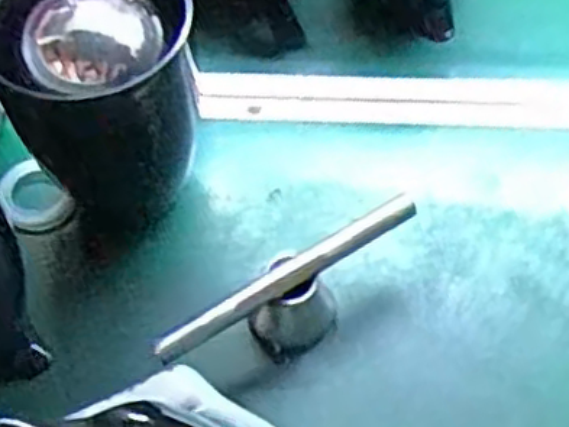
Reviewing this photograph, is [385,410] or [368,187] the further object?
[368,187]

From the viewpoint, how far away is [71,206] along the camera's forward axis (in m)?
0.700

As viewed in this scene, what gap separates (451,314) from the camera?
65.1 cm

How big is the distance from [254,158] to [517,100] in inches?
8.66

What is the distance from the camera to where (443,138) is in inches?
28.96

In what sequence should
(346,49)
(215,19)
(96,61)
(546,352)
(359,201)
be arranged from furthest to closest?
(215,19) > (346,49) > (359,201) > (546,352) > (96,61)

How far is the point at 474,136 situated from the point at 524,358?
19.3 cm

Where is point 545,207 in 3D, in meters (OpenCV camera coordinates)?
(0.198, -0.004, 0.698)

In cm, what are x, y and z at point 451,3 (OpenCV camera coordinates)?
(13.7, -17.1, 76.8)

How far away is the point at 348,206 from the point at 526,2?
0.256 metres

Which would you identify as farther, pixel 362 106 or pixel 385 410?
pixel 362 106

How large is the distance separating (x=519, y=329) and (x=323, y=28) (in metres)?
0.304

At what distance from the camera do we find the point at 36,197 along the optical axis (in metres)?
0.696

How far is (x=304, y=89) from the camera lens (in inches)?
29.45

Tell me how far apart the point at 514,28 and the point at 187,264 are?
33.9 centimetres

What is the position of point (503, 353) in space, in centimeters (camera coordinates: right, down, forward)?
(15.2, 9.7, 63.1)

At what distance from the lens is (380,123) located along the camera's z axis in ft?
2.435

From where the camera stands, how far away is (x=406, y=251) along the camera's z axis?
67.9 cm

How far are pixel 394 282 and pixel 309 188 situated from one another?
0.326 ft

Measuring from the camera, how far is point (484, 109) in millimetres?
745

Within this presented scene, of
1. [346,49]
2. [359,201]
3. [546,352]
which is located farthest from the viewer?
[346,49]

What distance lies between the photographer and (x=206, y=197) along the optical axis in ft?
2.305
